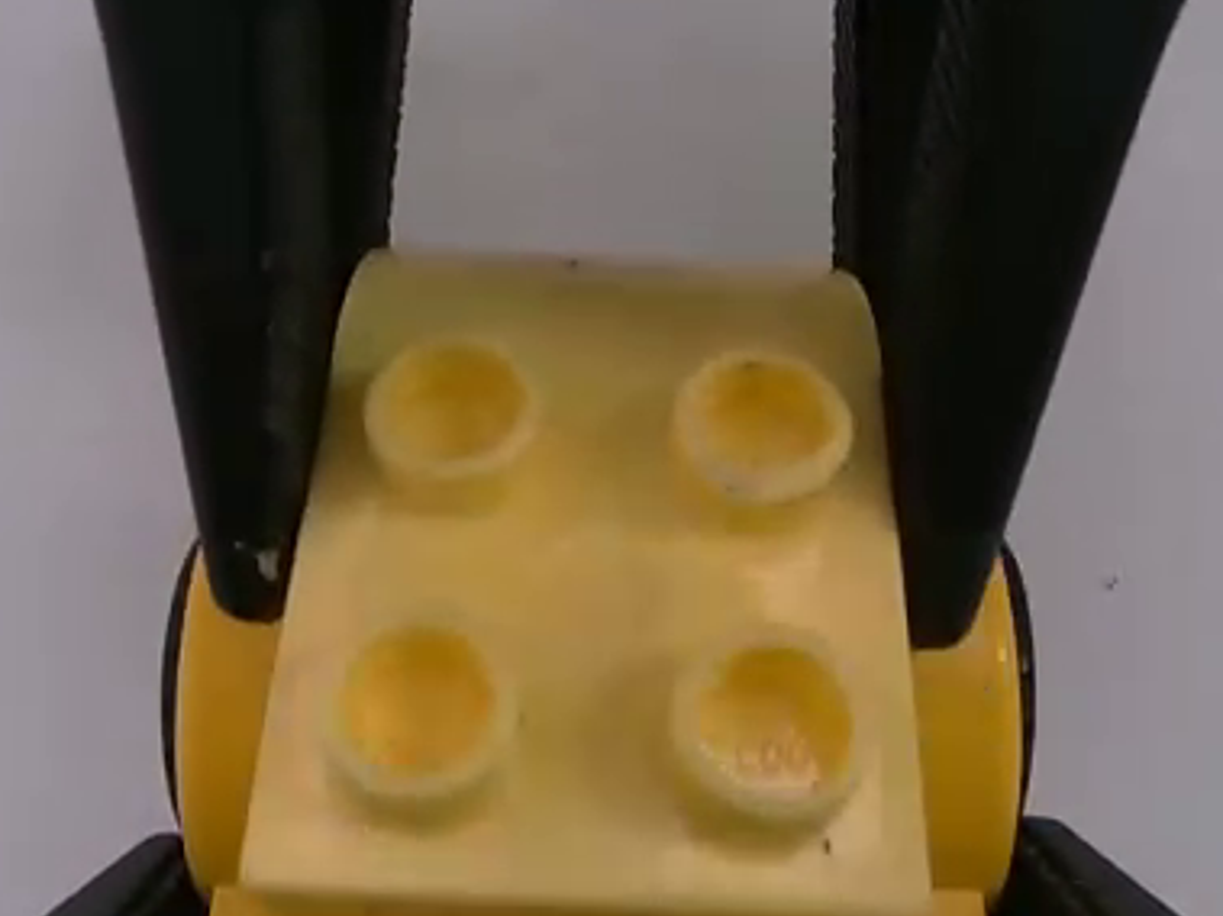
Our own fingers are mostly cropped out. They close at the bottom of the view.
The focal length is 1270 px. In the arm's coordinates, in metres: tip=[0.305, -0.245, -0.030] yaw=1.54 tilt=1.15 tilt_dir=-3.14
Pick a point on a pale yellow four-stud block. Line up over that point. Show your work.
Pale yellow four-stud block: pixel (592, 591)
Going straight down, the gripper lands at: (605, 898)
Offset right in the picture ≈ 0.002 m
Offset up in the picture ≈ 0.005 m
Picture right, in the arm's axes = (cos(yaw), sin(yaw)) = (cos(1.54), sin(1.54)) = (0.031, 1.000)
Picture up, in the arm's axes = (-sin(yaw), cos(yaw)) = (-1.000, 0.031)
Move = offset right * picture right + offset up * picture up = 0.002 * (0.031, 1.000) + 0.005 * (-1.000, 0.031) = (-0.005, 0.002) m
Target = tip + move = (0.305, -0.245) + (-0.005, 0.002) = (0.300, -0.243) m
Length of the move = sqrt((-0.005)^2 + 0.002^2) = 0.005 m
Already lined up (within 0.02 m)? 0.005 < 0.02, so yes
